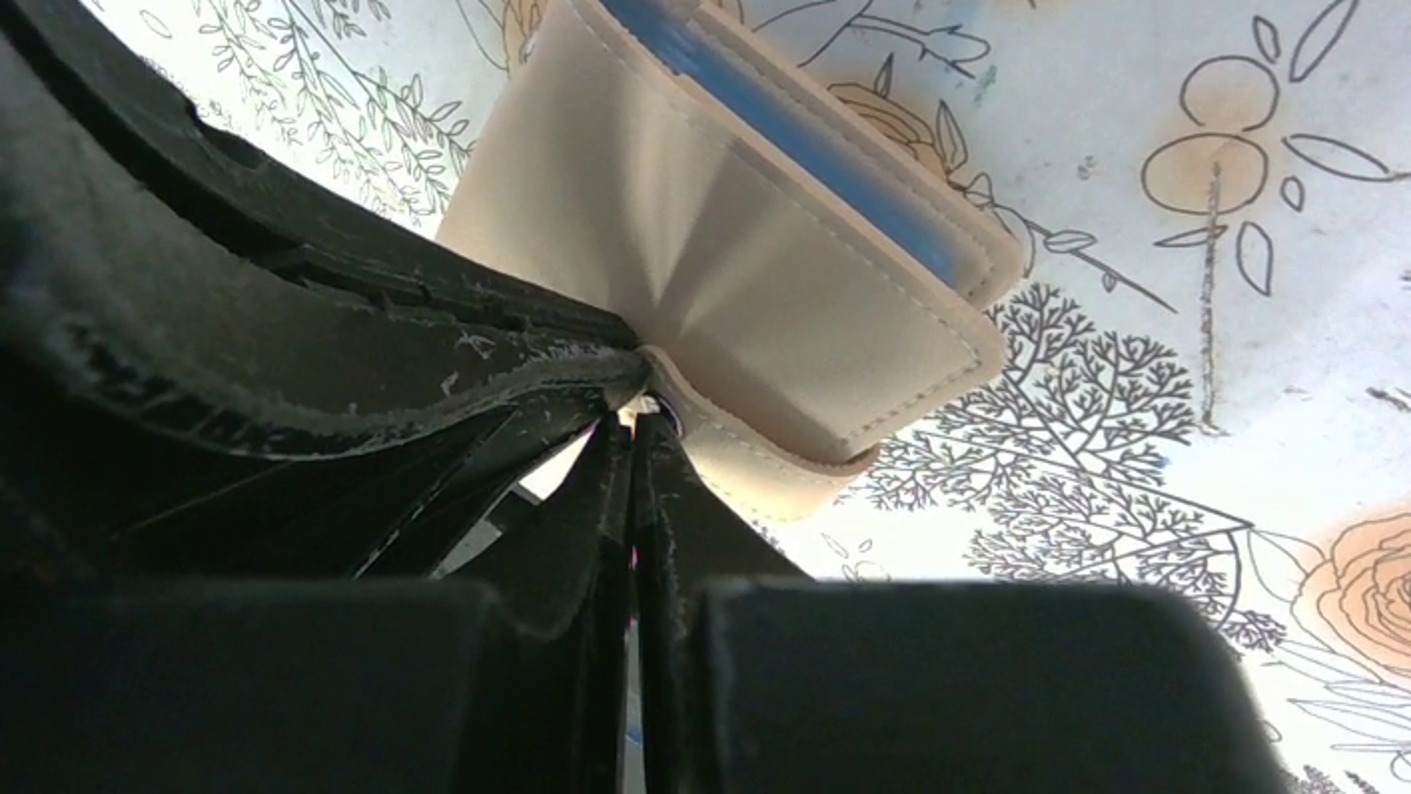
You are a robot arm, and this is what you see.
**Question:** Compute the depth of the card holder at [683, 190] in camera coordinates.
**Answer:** About 4.7 inches.

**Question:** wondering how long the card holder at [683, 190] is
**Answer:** About 3.0 inches.

